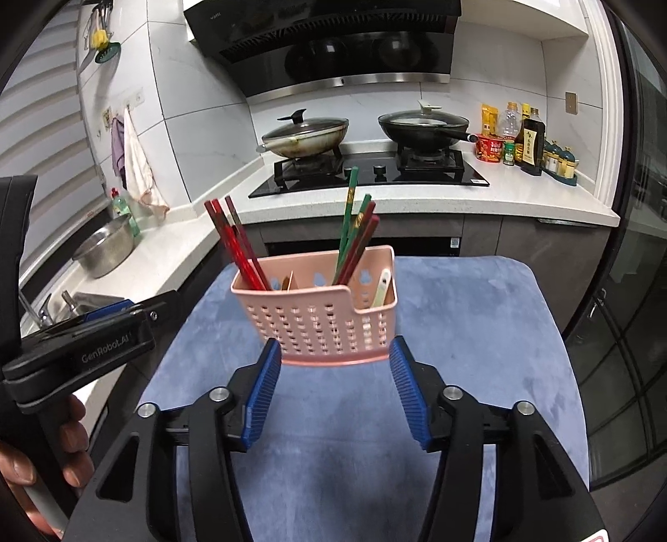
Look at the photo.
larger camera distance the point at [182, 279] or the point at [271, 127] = the point at [271, 127]
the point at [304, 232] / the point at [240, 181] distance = 18.8 inches
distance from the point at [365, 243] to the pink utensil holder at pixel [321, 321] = 4.3 inches
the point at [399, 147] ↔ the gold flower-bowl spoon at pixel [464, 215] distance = can't see any gold flower-bowl spoon
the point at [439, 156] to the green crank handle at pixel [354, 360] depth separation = no green crank handle in this image
